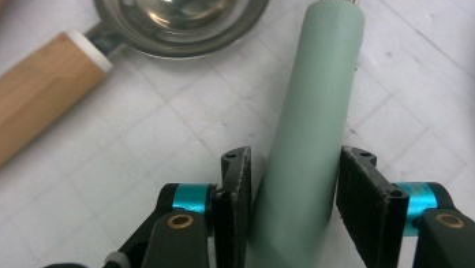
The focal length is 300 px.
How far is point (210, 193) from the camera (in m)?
0.072
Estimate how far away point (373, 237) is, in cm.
7.0
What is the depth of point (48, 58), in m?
0.101
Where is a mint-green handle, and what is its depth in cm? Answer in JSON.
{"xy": [294, 203], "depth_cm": 7.8}
